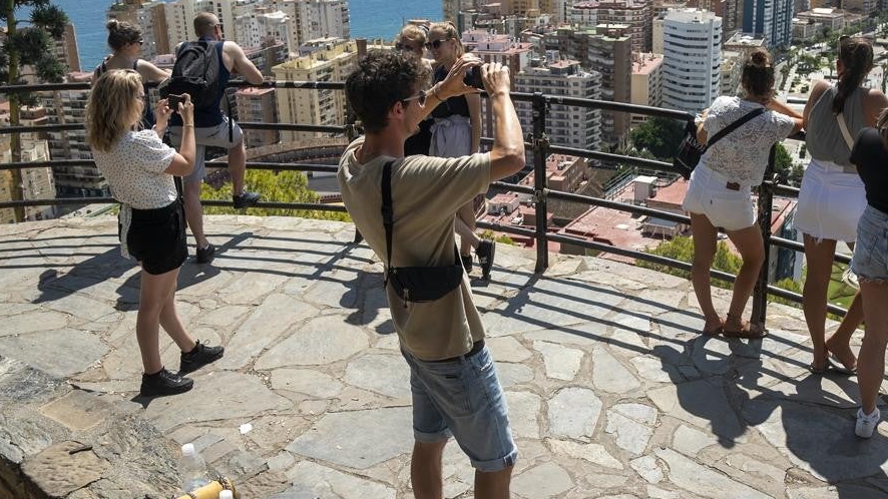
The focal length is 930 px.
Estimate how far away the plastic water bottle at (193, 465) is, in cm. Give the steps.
Opposite edges: (187, 443), (194, 490)
Physical size ~ 15.3 cm
Size in the image = sqrt((194 - 187)**2 + (490 - 443)**2) = 48 px
Distance from the camera = focal length * physical size / size in the image = 930 * 15.3 / 48 = 296.4 cm
